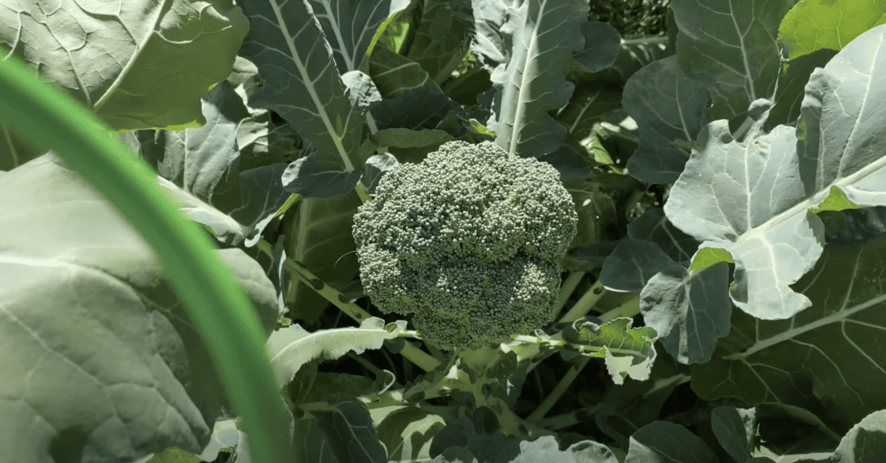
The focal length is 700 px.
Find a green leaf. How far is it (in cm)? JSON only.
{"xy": [324, 345], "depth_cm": 43.0}
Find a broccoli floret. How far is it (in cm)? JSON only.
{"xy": [467, 244], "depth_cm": 44.0}
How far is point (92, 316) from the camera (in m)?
0.272
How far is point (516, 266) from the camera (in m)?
0.445
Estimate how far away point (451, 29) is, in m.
0.589
